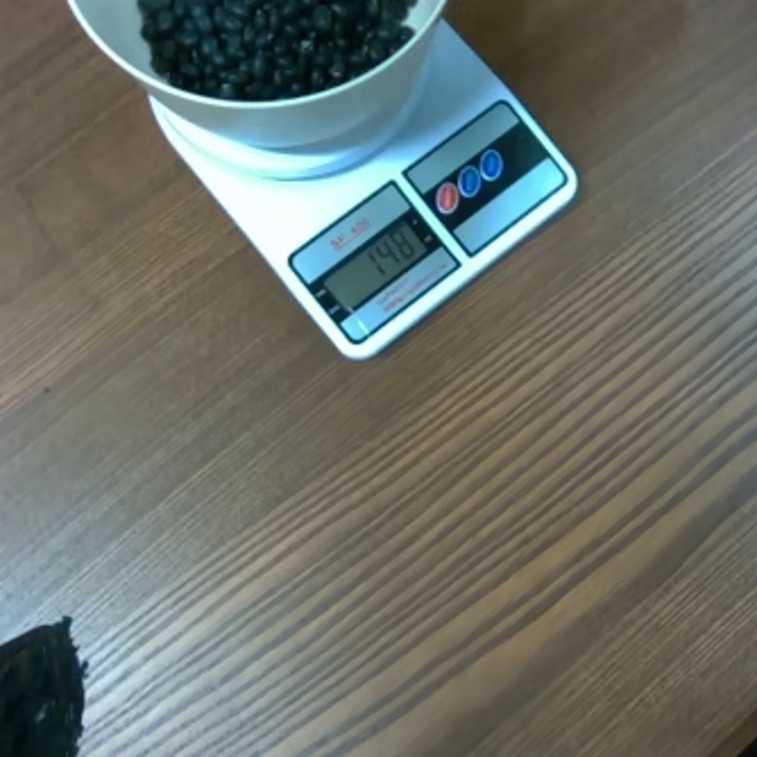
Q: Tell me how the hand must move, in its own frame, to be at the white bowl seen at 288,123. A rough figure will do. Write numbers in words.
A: Left by two inches, up by two inches and forward by ten inches
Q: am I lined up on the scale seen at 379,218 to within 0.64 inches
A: Nope
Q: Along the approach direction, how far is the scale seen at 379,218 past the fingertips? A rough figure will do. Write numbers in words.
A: Twelve inches
